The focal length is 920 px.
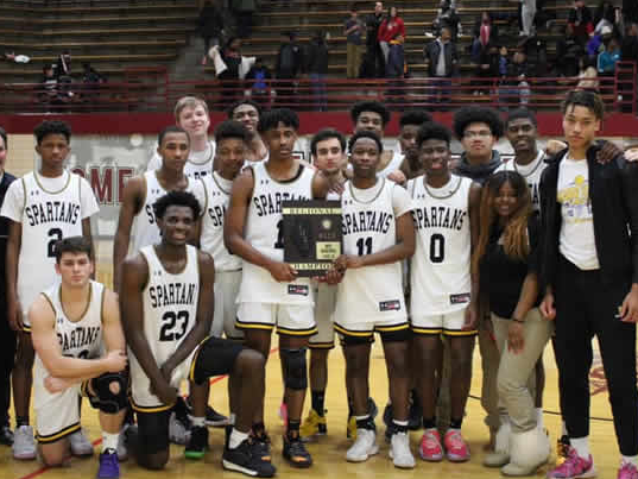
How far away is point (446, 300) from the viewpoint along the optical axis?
533cm

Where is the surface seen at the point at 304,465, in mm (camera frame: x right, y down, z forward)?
(-81, 1274, 5224)

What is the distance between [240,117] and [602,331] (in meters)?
2.81

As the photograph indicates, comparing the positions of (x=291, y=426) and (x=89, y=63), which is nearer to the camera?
(x=291, y=426)

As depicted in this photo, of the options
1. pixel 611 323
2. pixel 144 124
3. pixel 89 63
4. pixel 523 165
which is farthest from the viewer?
pixel 89 63

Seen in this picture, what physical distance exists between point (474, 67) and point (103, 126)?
7722 mm

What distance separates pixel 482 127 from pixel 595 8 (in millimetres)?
16006

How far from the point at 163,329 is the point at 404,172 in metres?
2.01

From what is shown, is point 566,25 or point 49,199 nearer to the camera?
point 49,199

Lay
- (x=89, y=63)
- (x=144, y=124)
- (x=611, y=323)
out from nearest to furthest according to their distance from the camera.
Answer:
(x=611, y=323), (x=144, y=124), (x=89, y=63)

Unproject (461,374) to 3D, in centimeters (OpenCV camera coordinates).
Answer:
(83, 79, 540)

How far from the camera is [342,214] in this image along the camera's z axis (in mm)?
5280

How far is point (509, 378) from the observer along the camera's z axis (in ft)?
16.6

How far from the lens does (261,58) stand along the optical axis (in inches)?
834

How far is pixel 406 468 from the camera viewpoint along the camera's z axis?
521 cm

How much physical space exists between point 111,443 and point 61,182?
5.18 ft

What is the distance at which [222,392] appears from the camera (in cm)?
706

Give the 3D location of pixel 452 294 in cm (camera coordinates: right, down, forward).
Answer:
(77, 31, 533)

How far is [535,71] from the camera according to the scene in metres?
18.3

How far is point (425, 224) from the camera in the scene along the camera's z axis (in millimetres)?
5377

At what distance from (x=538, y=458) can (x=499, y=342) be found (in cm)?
66

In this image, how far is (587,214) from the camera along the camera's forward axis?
15.6 ft

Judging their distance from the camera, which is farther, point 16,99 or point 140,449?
point 16,99
